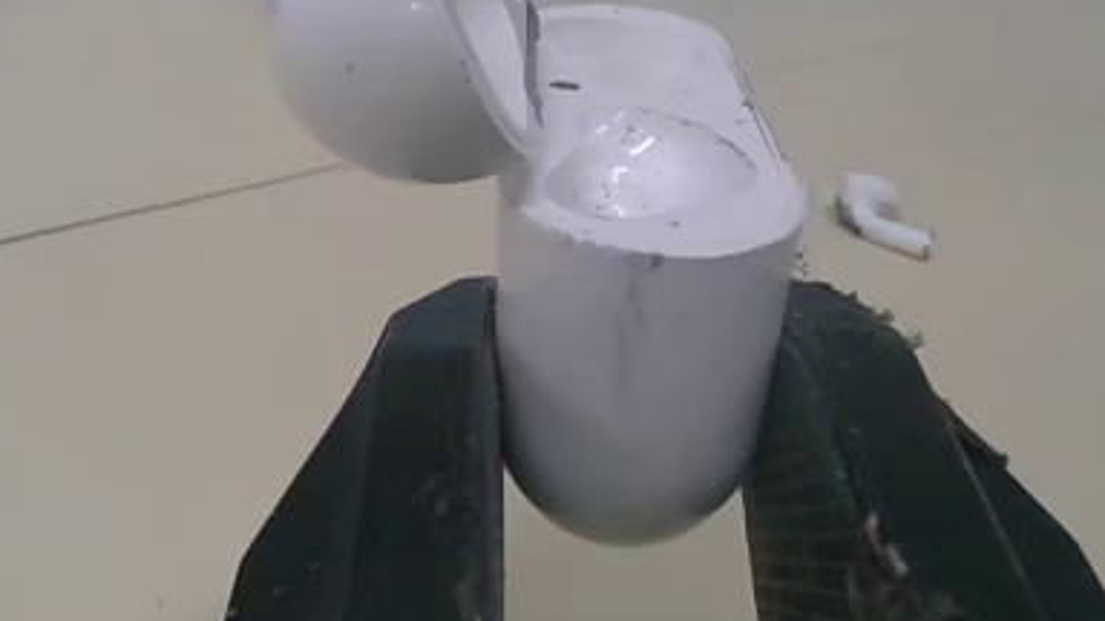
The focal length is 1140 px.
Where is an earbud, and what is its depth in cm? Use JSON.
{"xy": [867, 199], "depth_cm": 29.7}
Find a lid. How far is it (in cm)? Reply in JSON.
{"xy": [401, 4], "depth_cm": 6.9}
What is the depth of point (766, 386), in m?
0.081
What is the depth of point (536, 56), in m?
0.084
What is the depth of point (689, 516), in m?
0.082
